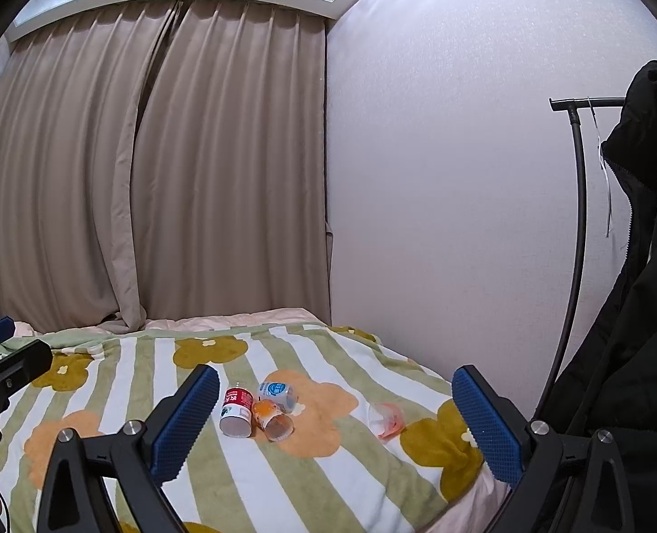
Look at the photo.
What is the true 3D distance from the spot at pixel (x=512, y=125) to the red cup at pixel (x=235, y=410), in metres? 0.890
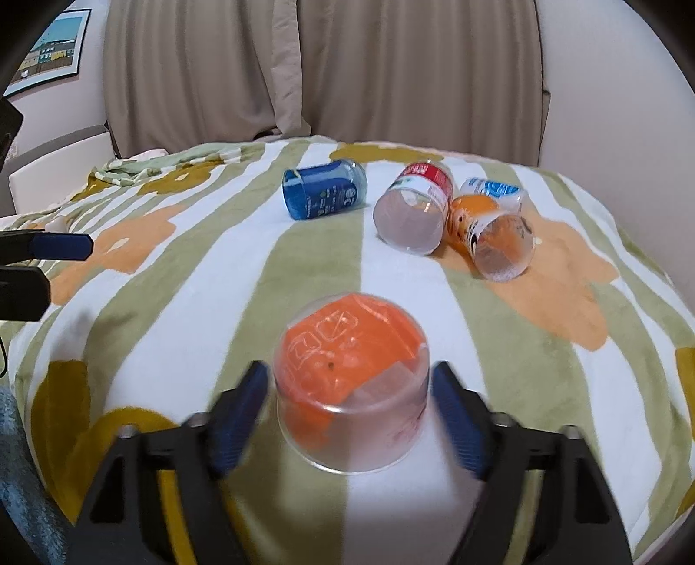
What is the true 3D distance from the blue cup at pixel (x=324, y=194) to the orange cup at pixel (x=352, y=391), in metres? 0.234
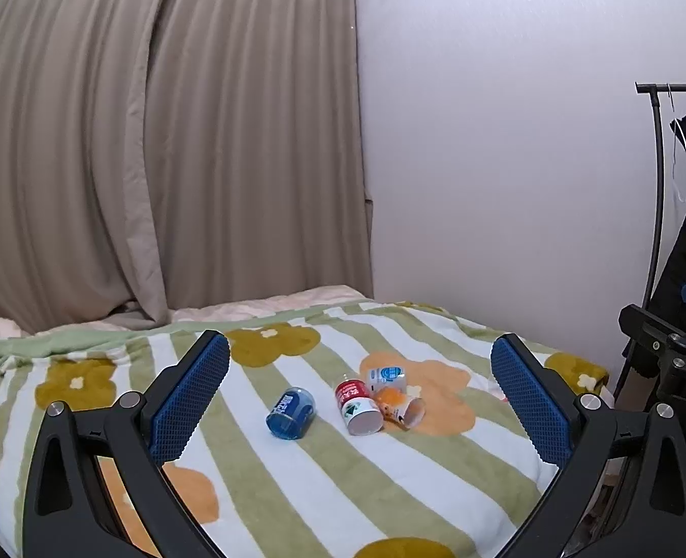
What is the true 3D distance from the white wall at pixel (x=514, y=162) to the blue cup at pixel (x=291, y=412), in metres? 0.853
